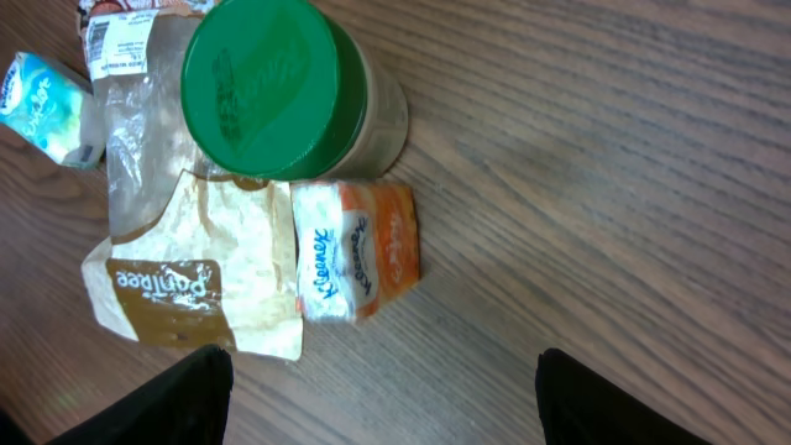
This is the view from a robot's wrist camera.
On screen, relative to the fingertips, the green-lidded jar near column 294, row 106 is higher.
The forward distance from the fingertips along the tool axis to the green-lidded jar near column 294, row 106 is 6.7 cm.
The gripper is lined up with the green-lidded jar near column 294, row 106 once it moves 3.3 cm left and 5.0 cm up.
